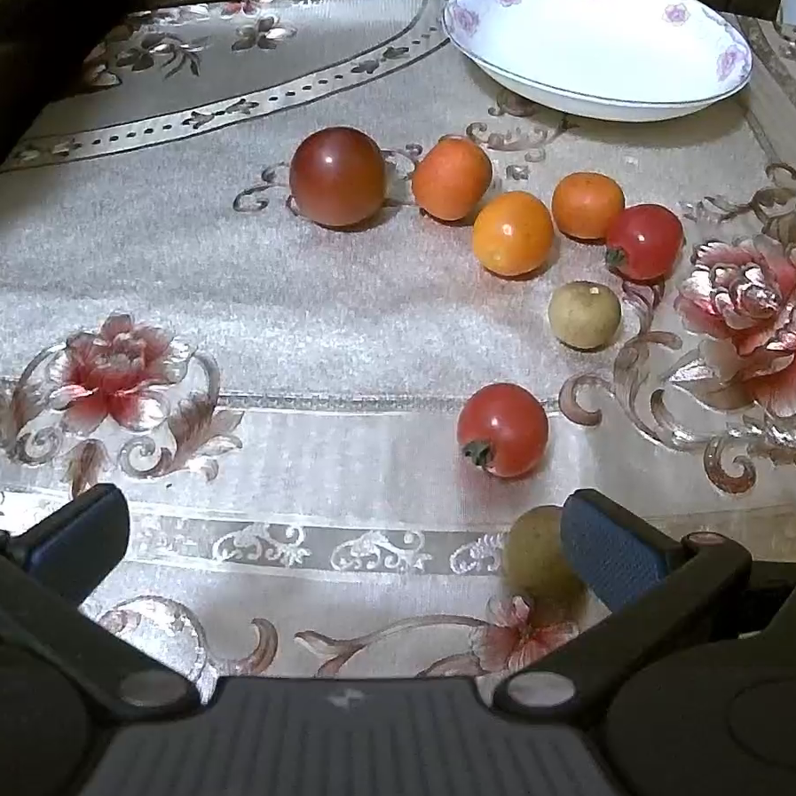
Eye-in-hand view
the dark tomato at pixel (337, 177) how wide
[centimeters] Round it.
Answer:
approx. 4 cm
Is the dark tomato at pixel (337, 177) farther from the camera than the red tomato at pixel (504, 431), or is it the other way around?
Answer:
the dark tomato
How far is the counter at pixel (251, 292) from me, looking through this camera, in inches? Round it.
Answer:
approx. 10 in
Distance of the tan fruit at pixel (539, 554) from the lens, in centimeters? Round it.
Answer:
approx. 16 cm
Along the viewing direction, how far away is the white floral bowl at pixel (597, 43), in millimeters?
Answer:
approx. 355 mm
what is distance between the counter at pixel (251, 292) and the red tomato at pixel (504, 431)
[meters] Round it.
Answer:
approx. 0.12 m
